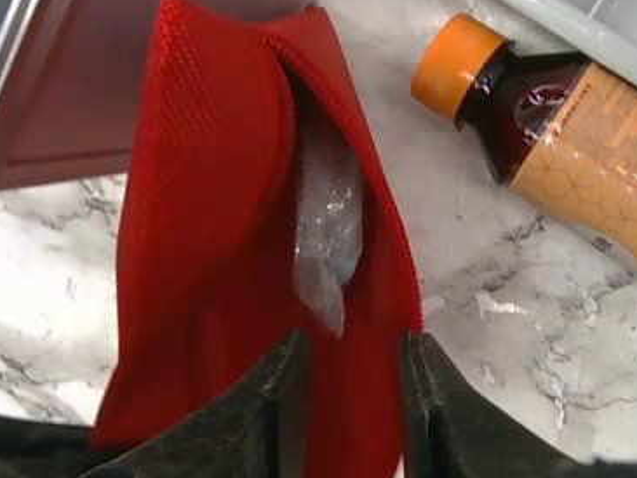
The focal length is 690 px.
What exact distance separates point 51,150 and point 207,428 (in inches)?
3.87

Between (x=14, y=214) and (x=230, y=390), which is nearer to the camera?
(x=230, y=390)

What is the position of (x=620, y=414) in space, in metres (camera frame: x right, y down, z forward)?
(0.102, 0.059, 0.220)

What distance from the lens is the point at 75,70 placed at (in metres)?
0.154

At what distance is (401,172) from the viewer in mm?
234

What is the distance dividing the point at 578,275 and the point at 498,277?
26 millimetres

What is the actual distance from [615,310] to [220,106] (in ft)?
0.505

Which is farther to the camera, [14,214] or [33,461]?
[14,214]

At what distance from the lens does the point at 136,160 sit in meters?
0.117

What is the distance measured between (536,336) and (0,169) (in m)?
0.167

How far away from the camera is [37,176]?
16.8 centimetres

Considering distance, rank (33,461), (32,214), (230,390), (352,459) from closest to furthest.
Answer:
(230,390) → (33,461) → (352,459) → (32,214)

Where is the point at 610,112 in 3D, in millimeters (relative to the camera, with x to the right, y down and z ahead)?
(74, -32, 168)

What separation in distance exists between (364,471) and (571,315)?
3.83 inches

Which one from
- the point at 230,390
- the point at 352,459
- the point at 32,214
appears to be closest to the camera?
the point at 230,390

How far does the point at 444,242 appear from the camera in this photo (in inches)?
9.18

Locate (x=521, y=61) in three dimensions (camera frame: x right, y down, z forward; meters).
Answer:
(0.055, -0.048, 0.182)

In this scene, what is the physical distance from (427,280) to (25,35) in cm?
14.8

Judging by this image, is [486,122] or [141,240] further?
[486,122]

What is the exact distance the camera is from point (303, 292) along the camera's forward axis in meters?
0.170

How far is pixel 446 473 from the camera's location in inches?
3.06

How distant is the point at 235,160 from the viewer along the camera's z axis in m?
0.130

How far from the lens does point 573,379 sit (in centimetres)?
22.5
